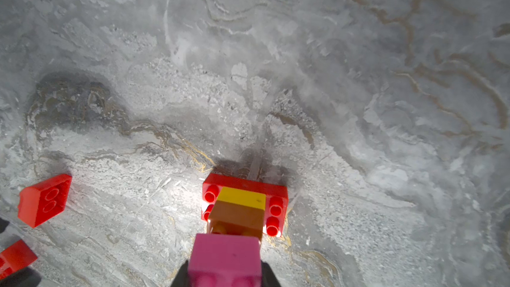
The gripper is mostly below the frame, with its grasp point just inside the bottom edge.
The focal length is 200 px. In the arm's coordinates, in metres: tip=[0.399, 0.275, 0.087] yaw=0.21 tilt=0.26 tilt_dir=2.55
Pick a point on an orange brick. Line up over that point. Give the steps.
Orange brick: pixel (237, 217)
Going straight down, the gripper lands at: (228, 275)
Gap right in the picture ≈ 0.000 m
Gap up in the picture ≈ 0.010 m
Picture right, in the arm's axes = (cos(yaw), sin(yaw)) = (cos(0.21), sin(0.21)) = (0.978, 0.208)
Picture up, in the arm's axes = (-sin(yaw), cos(yaw)) = (-0.208, 0.978)
Move = gap right · picture right + gap up · picture up = 0.000 · (0.978, 0.208) + 0.010 · (-0.208, 0.978) = (-0.002, 0.010) m
Target = tip + move = (0.399, 0.275) + (-0.002, 0.010) = (0.397, 0.285) m
Length of the move = √((-0.002)² + 0.010²) = 0.010 m
Lined up before moving (within 0.02 m)? 0.010 < 0.02, so yes
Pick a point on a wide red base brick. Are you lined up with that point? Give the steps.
Wide red base brick: pixel (245, 181)
Going straight down, the gripper lands at: (228, 275)
Gap right in the picture ≈ 0.001 m
Gap up in the picture ≈ 0.018 m
Picture right, in the arm's axes = (cos(yaw), sin(yaw)) = (cos(0.21), sin(0.21)) = (0.978, 0.208)
Picture up, in the arm's axes = (-sin(yaw), cos(yaw)) = (-0.208, 0.978)
Move = gap right · picture right + gap up · picture up = 0.001 · (0.978, 0.208) + 0.018 · (-0.208, 0.978) = (-0.003, 0.018) m
Target = tip + move = (0.399, 0.275) + (-0.003, 0.018) = (0.396, 0.293) m
Length of the move = √((-0.003)² + 0.018²) = 0.018 m
Lined up (within 0.02 m)? 0.018 < 0.02, so yes
